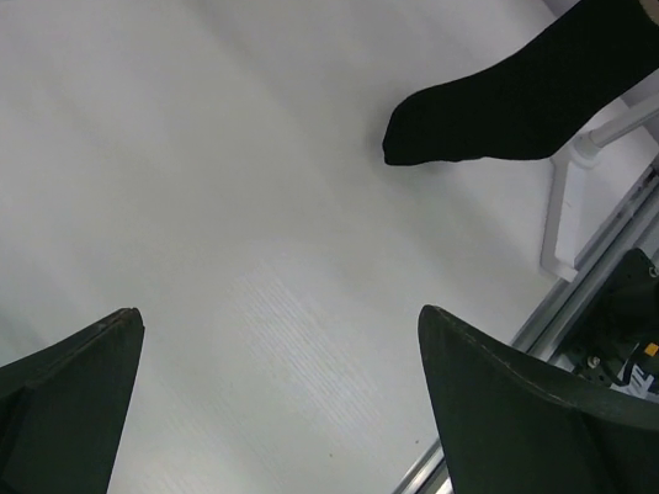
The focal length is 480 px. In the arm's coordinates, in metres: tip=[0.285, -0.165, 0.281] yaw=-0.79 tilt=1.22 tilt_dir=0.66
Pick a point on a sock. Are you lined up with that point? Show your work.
Sock: pixel (516, 110)
Spot straight below the gripper: (179, 383)
Error right in the image ≈ 0.237 m
Error up in the image ≈ 0.210 m
Image right, in the arm's axes = (cos(yaw), sin(yaw)) = (cos(-0.79), sin(-0.79)) = (0.704, -0.710)
Image up, in the arm's axes = (-sin(yaw), cos(yaw)) = (0.710, 0.704)
Move = error right × image right + error up × image up = 0.237 × (0.704, -0.710) + 0.210 × (0.710, 0.704) = (0.316, -0.020) m
New position = tip + move = (0.285, -0.165) + (0.316, -0.020) = (0.601, -0.185) m
Length of the move = √(0.316² + (-0.020)²) = 0.317 m
Lined up (within 0.02 m)? 0.317 ≥ 0.02, so no
